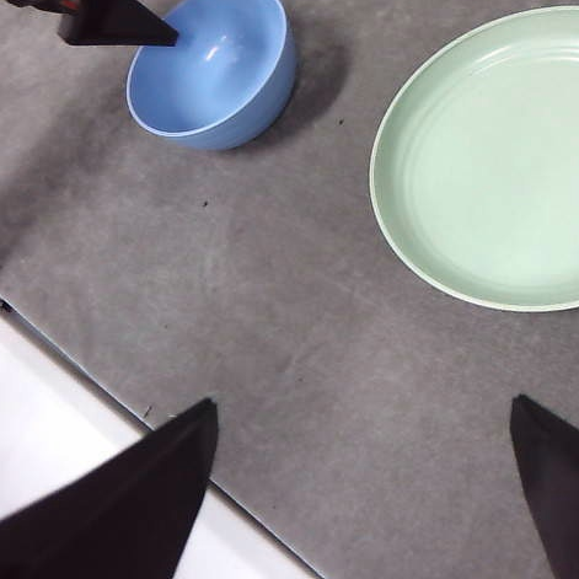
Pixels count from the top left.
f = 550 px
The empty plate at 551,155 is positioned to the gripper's right.
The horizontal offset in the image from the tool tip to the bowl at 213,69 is thirteen centimetres to the left.
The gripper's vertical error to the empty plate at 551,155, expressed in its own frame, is two centimetres up.
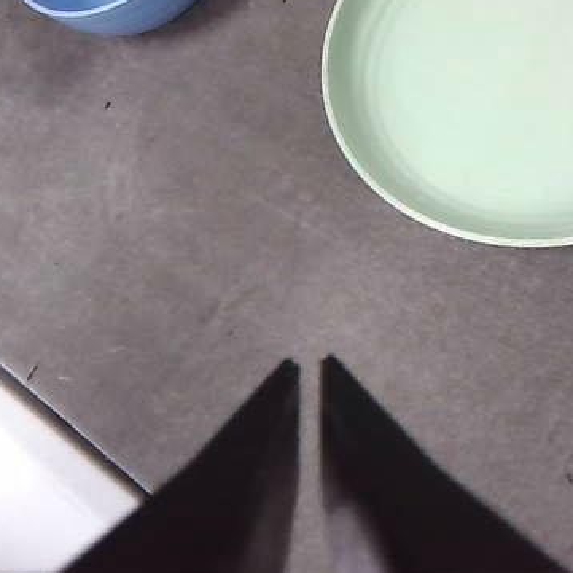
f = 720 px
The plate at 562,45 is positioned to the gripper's right.
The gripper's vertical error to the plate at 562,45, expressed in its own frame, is two centimetres up.
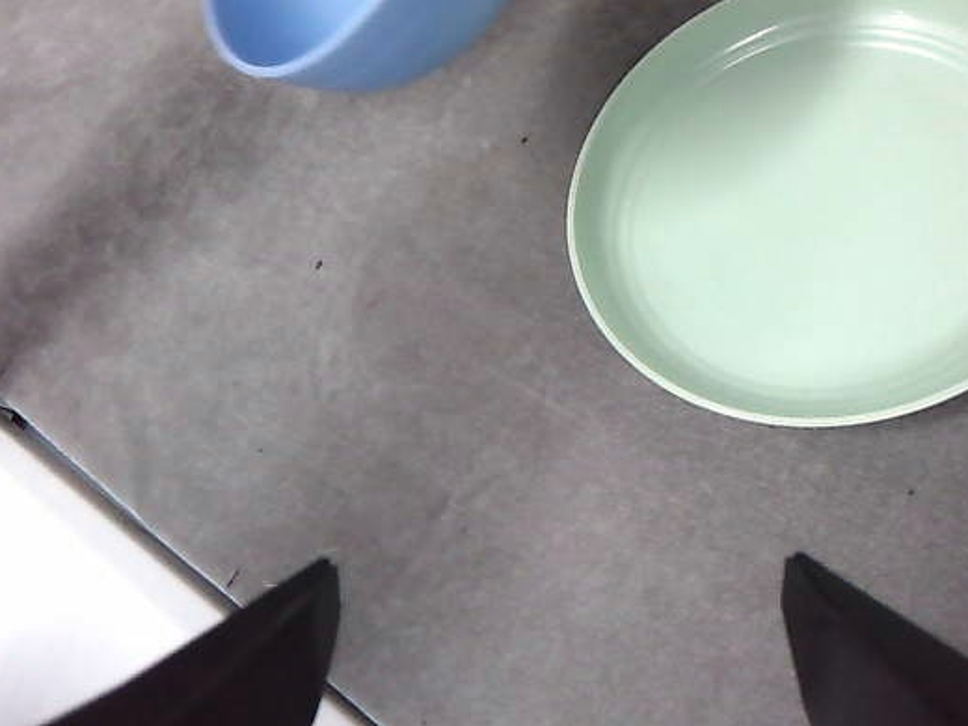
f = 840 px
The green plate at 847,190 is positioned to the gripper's right.
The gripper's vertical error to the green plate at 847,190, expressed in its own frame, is two centimetres up.
